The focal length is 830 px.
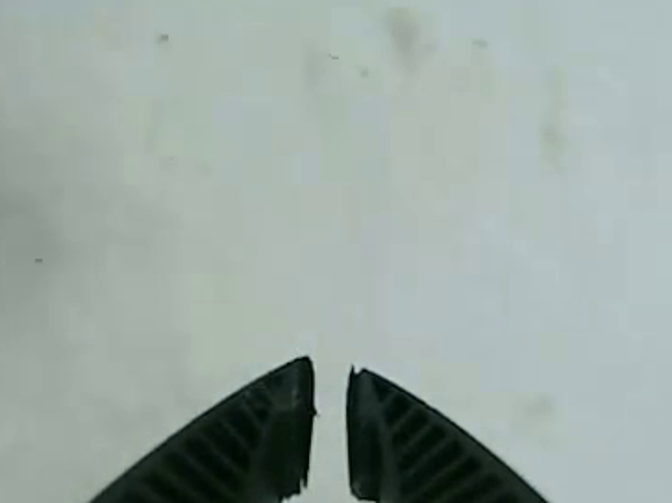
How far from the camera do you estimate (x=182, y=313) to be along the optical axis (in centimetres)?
25.1

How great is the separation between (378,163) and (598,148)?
68 millimetres

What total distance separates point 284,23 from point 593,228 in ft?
0.37

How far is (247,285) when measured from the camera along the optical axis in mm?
255

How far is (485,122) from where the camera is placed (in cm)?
25.5

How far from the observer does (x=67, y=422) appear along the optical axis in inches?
9.85

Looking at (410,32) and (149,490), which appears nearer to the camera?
(149,490)

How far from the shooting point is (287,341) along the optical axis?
0.26 meters

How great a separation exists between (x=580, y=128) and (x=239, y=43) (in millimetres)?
105

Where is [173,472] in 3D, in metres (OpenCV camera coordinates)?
(-0.021, 0.028, 0.107)

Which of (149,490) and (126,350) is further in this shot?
(126,350)

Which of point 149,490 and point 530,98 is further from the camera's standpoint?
point 530,98

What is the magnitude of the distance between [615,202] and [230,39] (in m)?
0.13

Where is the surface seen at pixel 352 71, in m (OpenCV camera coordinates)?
(0.005, -0.054, 0.253)

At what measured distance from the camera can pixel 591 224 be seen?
0.842 feet

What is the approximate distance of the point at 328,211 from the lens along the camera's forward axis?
0.838 ft

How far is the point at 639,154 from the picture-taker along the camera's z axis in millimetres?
255

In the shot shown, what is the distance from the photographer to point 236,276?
255 millimetres

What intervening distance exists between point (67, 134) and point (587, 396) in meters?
0.18

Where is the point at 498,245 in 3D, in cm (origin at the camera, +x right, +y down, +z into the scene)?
(5.1, -0.2, 25.8)

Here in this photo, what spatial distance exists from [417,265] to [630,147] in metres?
0.07
